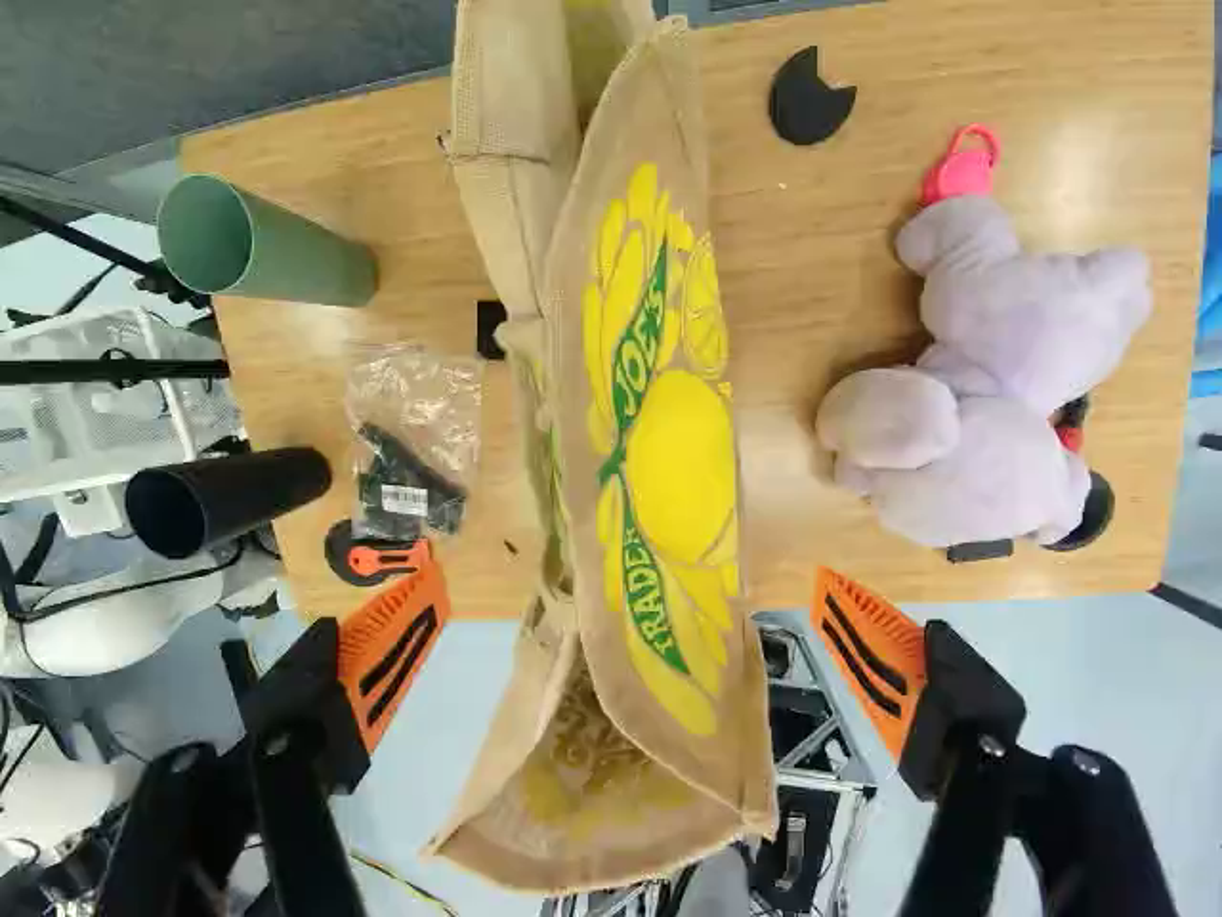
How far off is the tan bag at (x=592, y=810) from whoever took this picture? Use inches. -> 10.9 in
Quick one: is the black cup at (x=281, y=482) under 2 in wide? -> no
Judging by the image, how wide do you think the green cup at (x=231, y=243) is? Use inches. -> 3.1 in
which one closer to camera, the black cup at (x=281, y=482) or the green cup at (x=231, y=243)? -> the green cup
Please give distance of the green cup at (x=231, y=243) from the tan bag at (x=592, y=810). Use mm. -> 548 mm
